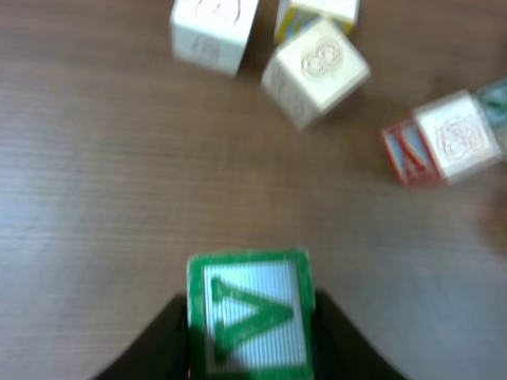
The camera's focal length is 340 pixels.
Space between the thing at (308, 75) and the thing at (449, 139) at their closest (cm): 2.4 cm
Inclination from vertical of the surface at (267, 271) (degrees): 64°
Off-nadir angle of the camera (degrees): 12°
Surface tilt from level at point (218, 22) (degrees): 5°
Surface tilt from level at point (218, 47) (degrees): 87°
